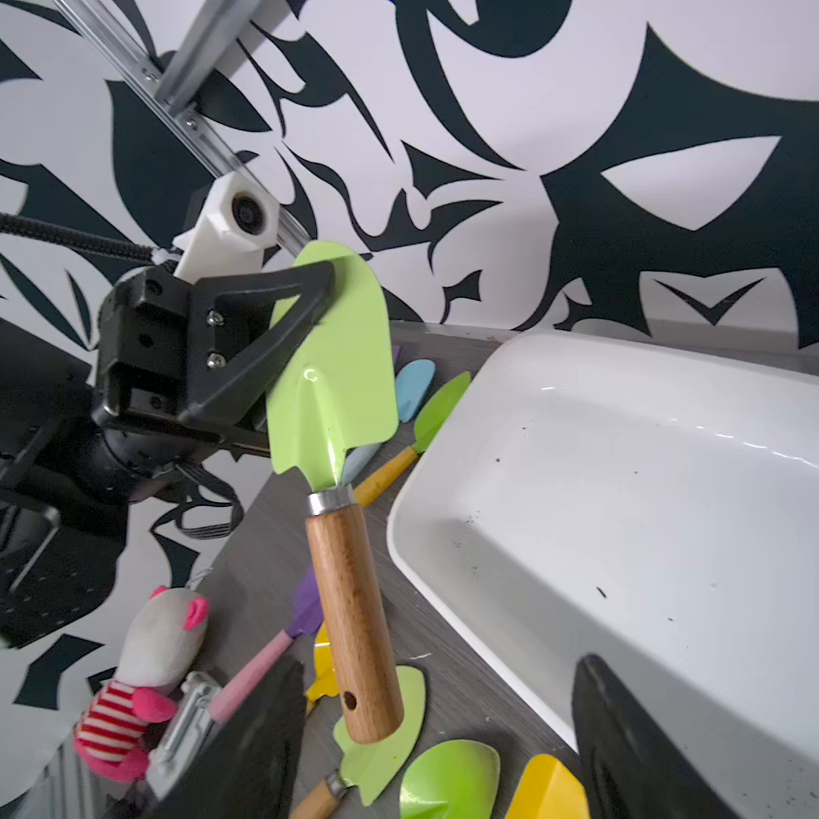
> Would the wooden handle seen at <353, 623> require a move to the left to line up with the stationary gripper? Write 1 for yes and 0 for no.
0
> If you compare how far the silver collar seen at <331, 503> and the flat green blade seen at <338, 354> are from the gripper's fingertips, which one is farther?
the flat green blade
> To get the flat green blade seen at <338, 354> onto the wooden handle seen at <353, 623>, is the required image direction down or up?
down
